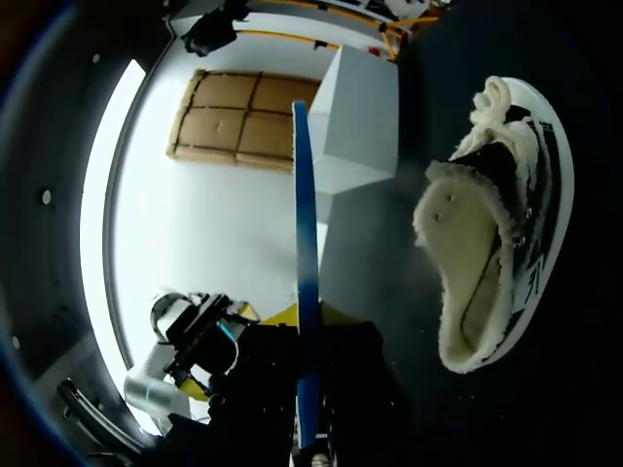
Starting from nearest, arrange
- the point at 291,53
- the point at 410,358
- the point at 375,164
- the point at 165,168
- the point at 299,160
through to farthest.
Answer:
the point at 299,160 → the point at 410,358 → the point at 375,164 → the point at 291,53 → the point at 165,168

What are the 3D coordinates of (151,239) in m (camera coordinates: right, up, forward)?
(-1.323, -0.081, 1.336)

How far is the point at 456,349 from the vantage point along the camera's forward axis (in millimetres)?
125

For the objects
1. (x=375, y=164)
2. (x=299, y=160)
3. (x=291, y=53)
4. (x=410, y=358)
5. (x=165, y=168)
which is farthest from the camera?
(x=165, y=168)

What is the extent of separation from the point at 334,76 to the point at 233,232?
1.29 meters

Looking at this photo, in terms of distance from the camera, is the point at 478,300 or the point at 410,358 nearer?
the point at 478,300

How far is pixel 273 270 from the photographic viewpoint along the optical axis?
60.97 inches

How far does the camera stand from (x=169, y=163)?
1.33 m

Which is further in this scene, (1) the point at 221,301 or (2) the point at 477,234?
(1) the point at 221,301

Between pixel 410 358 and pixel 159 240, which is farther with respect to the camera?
pixel 159 240

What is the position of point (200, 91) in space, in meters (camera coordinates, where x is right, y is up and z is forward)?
(-0.911, 1.139, 1.231)

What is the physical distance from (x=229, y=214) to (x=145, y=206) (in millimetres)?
792

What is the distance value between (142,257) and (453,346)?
1975mm

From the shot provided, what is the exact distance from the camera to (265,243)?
151.4 cm

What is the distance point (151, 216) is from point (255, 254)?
965 millimetres

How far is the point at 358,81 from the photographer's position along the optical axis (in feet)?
1.05

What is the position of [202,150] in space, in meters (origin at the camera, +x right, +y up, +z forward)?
(-0.795, 0.590, 1.292)

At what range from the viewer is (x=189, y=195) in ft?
4.54

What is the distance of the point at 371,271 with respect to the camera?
1.254ft

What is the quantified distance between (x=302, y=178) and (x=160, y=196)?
1.75 m

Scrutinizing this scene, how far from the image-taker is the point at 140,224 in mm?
1306

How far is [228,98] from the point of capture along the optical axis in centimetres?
127.0

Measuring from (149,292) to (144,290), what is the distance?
0.193 feet
